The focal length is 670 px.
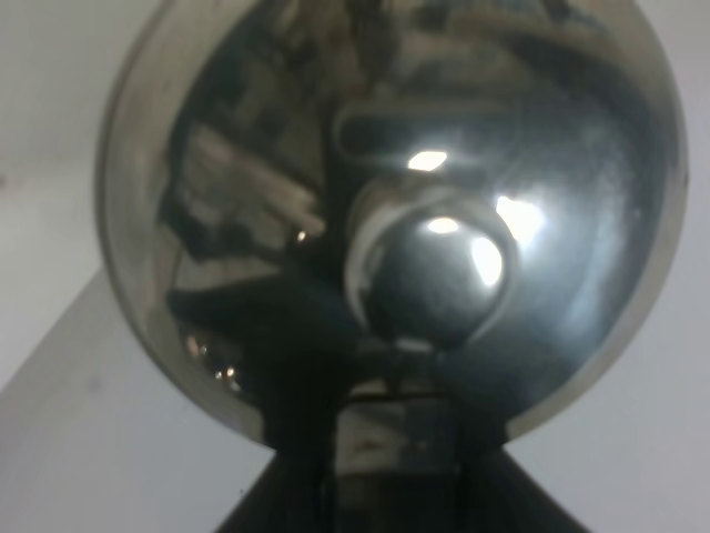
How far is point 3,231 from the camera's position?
235 millimetres

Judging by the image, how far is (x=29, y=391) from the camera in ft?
1.217

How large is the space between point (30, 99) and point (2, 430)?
25.3 centimetres

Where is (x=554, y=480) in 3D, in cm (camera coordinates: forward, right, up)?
(31.4, 9.0, -9.8)

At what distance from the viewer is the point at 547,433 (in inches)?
12.29

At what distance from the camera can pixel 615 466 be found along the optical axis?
30.7 cm

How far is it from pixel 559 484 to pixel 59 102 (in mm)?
259

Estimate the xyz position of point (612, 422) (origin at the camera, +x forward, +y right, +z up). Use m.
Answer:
(0.306, 0.115, -0.069)

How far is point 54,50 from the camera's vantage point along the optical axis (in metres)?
0.187

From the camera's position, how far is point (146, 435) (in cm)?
35.8

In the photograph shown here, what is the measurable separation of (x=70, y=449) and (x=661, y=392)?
0.300 metres

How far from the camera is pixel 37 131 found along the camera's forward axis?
0.207 meters

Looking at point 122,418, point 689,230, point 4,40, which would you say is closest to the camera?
point 4,40

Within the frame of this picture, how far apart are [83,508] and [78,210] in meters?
0.188

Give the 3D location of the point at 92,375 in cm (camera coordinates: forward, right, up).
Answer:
(36.1, -14.0, -5.7)

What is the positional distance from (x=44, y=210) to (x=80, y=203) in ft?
0.066

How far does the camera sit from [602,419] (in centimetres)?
30.7

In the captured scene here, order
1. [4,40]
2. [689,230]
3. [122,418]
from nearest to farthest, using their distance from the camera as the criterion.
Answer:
[4,40], [689,230], [122,418]

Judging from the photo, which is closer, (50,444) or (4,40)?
(4,40)

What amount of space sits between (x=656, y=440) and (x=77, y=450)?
0.958 feet

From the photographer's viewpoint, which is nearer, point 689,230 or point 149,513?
point 689,230

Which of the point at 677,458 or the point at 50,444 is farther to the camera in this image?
the point at 50,444

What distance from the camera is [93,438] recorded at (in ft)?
1.199
